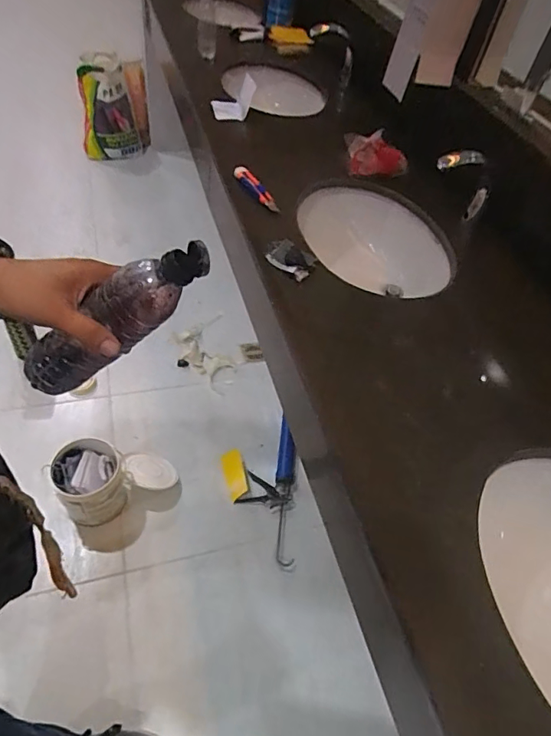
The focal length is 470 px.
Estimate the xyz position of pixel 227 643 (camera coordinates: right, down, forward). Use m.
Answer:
(-0.123, 0.716, 1.224)

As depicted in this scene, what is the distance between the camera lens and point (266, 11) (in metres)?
1.94

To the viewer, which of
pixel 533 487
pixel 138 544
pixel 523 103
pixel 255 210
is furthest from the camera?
pixel 523 103

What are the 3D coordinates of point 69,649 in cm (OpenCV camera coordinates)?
(-51.3, 70.2, 117.6)

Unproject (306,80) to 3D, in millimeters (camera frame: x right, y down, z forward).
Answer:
(111, -1014, 1674)

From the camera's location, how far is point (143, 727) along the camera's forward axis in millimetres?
1117

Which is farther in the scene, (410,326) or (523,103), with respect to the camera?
(523,103)

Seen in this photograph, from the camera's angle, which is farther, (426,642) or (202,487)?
(202,487)

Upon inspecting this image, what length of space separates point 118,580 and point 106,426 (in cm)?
50.1

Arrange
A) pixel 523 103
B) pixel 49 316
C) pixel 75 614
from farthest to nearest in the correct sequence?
pixel 523 103 → pixel 75 614 → pixel 49 316

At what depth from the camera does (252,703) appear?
45.29 inches

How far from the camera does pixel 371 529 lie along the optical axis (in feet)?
2.29

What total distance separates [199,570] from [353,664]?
473 millimetres

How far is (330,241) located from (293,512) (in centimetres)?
82.3

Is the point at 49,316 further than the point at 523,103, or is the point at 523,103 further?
the point at 523,103

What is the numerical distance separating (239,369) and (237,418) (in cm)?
24.2

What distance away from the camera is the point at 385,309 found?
89.5 cm

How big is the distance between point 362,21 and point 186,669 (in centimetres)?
199.5

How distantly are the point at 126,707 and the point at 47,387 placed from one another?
3.368 feet

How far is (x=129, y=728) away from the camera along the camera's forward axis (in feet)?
3.61

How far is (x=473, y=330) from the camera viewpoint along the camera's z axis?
880mm

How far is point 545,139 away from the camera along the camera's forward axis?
0.93 m

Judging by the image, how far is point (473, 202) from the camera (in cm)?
107.9
